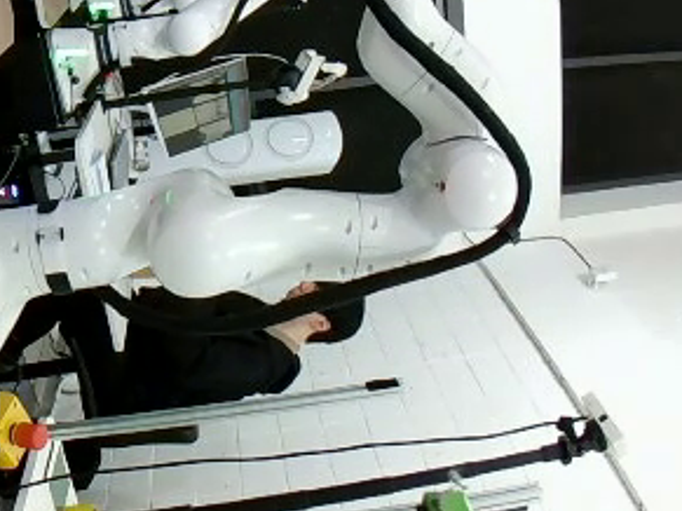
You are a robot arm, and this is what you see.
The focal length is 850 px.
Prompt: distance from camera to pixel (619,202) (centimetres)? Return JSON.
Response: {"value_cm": 570.5}

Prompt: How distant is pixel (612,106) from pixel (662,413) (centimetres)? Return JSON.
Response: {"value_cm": 243.7}

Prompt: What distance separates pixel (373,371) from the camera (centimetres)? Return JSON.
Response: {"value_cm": 436.3}

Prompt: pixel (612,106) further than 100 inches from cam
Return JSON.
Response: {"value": true}

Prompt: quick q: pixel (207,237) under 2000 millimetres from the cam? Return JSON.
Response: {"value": true}

